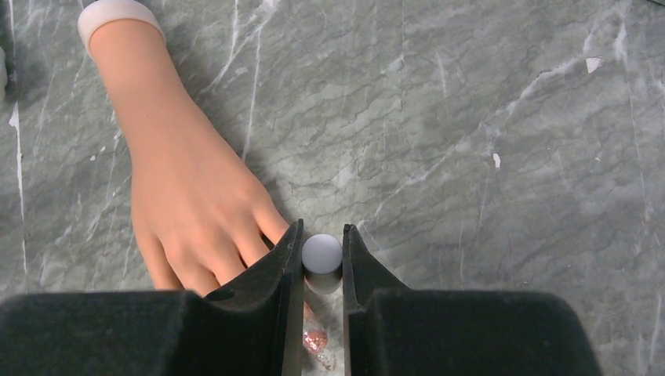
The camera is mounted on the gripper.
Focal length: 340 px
depth reading for the glittered nail located at (315, 340) - 18.0cm
the white brush cap located at (322, 254) or the point at (10, 171) farther away - the point at (10, 171)
the point at (46, 94) depth beyond the point at (225, 87) - 3.6cm
camera depth of the point at (252, 77) - 23.3cm
sensor-to-point at (464, 203) distance - 19.1cm
the white brush cap located at (322, 254)–the point at (252, 77) distance - 15.8cm
estimated depth of the point at (59, 194) - 25.5cm
